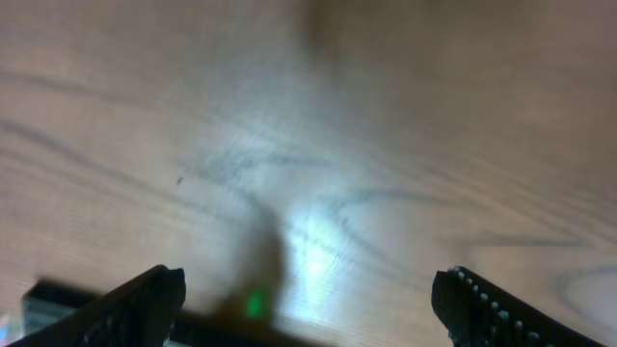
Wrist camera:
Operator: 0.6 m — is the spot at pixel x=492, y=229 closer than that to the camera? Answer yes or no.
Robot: yes
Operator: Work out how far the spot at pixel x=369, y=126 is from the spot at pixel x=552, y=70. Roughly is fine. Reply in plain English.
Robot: Around 0.12 m, point to point.
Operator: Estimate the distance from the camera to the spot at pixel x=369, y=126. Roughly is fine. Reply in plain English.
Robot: Somewhere near 0.22 m.
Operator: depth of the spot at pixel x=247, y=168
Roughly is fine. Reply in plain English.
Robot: That's 0.24 m.
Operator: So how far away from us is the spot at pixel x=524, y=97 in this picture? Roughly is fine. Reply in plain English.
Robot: Close to 0.21 m.
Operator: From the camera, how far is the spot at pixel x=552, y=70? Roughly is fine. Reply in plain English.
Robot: It's about 0.20 m away.
